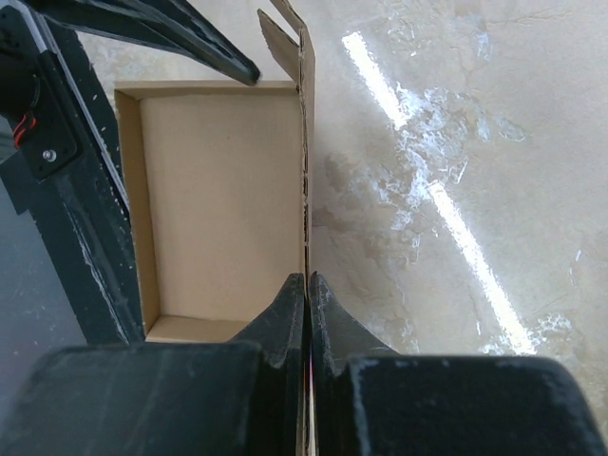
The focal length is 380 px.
What's the range from the camera to the spot at pixel column 472, row 42?
Around 31.7cm
What's the range from the camera to the spot at pixel column 149, row 325?
Around 30.4cm
What's the range from the camera to the spot at pixel column 181, row 299?
Around 31.2cm
What's the range from the camera to the spot at pixel column 170, row 380?
Around 3.2cm
What's the range from the camera to the spot at pixel column 465, row 77?
Around 31.9cm
